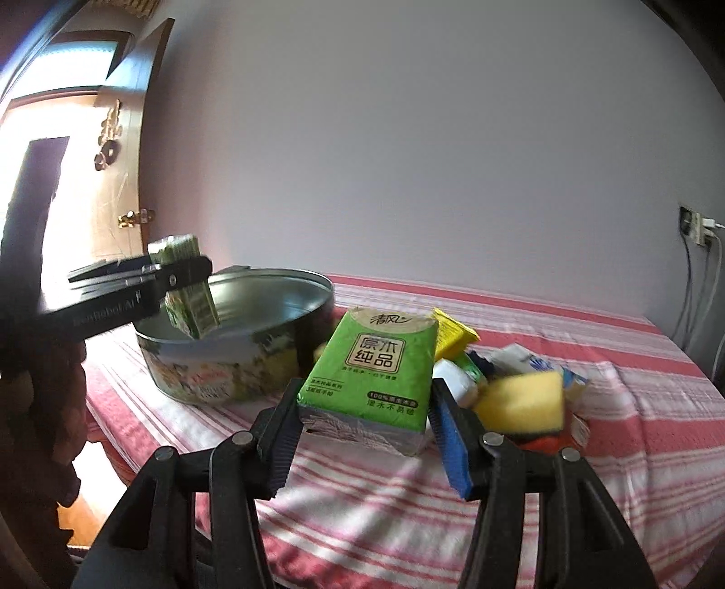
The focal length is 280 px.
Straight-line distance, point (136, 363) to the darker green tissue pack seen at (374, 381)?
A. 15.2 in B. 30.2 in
A. 15.2 in
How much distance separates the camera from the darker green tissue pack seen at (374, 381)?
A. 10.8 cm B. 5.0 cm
A. 10.8 cm
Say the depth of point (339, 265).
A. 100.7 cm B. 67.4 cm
B. 67.4 cm
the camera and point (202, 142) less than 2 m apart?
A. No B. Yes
B. Yes
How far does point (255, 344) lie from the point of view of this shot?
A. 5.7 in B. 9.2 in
B. 9.2 in
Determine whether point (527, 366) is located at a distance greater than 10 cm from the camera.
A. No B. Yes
B. Yes
